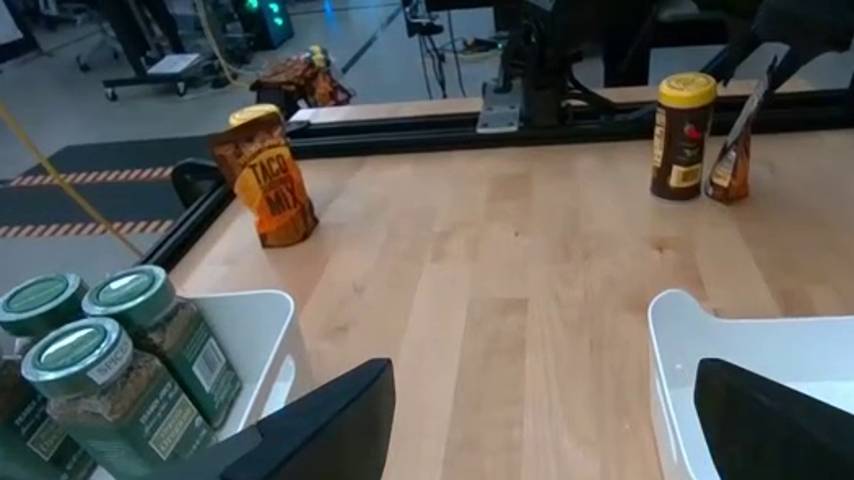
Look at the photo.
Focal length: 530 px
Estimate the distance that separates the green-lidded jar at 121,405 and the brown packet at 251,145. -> ~28.0 centimetres
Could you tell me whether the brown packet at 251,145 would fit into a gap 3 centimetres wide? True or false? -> false
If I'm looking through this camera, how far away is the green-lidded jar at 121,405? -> ~26.8 centimetres
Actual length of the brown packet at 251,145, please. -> ~11.6 centimetres
